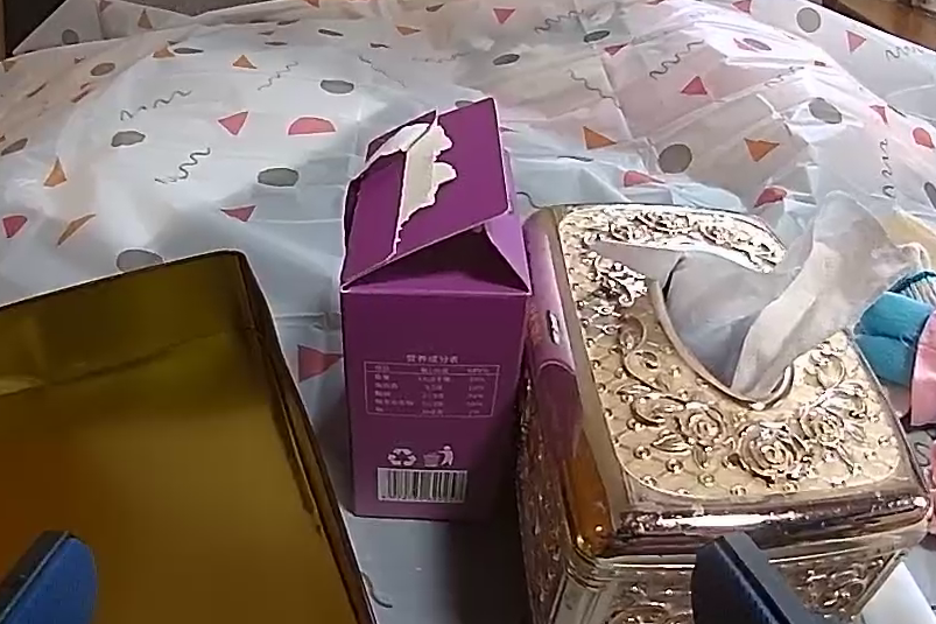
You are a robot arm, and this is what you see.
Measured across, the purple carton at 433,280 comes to 5.8 centimeters.
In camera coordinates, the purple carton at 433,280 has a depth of 21.9 centimeters.
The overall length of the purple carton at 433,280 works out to 16.0 centimeters.
